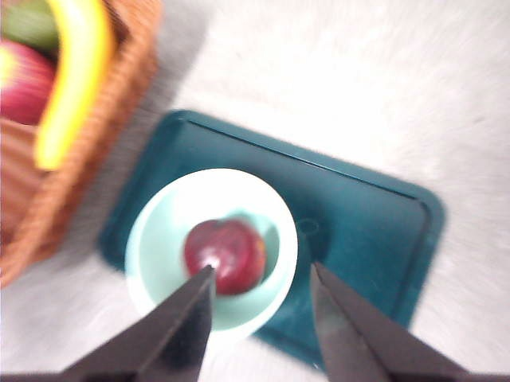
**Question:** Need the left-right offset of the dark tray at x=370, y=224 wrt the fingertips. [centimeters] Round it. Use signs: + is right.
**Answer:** +9

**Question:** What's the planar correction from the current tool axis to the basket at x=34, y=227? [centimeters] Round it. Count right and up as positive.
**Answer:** -17, -5

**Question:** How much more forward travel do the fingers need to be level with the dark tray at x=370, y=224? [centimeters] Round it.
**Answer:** 15

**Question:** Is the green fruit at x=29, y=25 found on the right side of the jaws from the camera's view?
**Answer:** no

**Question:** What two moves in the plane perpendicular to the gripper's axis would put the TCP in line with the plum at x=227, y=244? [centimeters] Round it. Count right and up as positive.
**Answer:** -2, -5

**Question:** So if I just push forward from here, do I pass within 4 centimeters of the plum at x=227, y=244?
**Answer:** no

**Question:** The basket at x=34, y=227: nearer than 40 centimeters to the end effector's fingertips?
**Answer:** yes

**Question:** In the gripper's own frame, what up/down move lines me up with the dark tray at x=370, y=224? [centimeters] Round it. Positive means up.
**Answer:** -6

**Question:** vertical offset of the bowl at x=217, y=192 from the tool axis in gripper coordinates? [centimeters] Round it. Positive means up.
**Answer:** -3

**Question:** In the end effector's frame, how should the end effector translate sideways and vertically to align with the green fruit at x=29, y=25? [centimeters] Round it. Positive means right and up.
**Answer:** -22, +9

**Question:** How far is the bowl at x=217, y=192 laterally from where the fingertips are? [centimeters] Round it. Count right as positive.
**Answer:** -4

